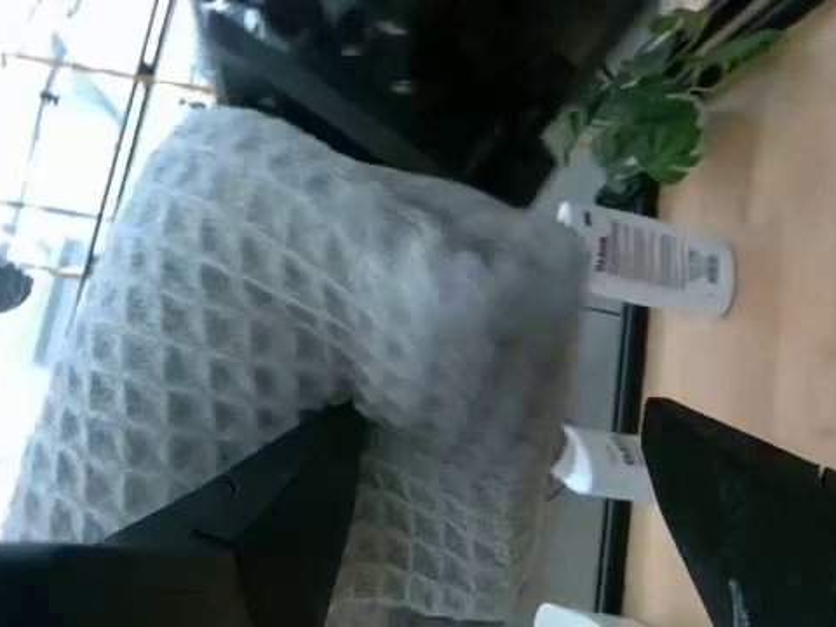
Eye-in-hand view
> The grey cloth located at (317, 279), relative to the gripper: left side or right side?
For alignment with the grey cloth located at (317, 279), the direction of travel is left.
